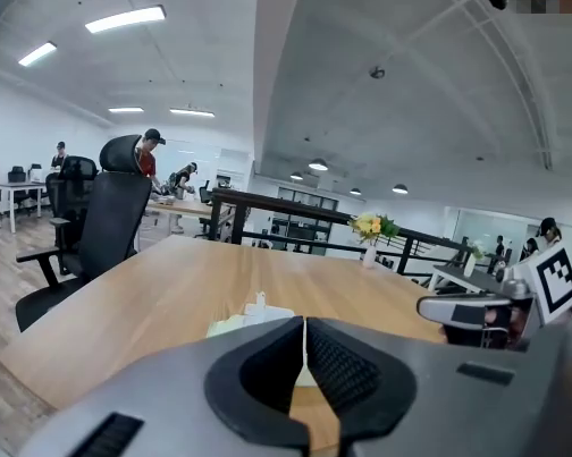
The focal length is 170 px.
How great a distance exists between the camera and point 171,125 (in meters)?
4.355

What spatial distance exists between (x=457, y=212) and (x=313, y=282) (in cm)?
681.6

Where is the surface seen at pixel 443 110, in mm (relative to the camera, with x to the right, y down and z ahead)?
(2954, -2339, 2145)

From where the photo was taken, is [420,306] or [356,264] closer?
[420,306]

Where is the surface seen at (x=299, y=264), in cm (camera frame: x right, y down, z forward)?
(5.5, 15.6, 72.2)

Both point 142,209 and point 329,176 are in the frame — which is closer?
point 142,209

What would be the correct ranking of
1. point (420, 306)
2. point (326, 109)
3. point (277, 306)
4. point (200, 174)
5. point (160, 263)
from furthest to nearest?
1. point (200, 174)
2. point (326, 109)
3. point (160, 263)
4. point (277, 306)
5. point (420, 306)

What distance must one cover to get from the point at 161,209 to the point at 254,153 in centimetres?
324.9

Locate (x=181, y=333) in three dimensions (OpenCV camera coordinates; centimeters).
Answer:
(-18.7, 18.2, 24.9)

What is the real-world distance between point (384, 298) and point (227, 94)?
524.3 centimetres

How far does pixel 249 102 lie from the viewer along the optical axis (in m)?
3.912

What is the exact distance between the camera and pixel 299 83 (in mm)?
2815

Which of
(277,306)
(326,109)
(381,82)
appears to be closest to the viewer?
(277,306)

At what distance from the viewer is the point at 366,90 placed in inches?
99.44

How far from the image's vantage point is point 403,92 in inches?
87.37

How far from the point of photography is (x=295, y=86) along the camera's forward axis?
9.595 ft

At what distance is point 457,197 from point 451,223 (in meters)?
0.978

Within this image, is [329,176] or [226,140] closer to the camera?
[226,140]

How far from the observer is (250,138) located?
4.949 meters

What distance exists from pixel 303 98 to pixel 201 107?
9.802 ft

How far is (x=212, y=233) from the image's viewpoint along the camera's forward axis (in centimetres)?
100.8

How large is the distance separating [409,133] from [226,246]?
4773mm

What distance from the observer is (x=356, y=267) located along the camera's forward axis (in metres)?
0.833
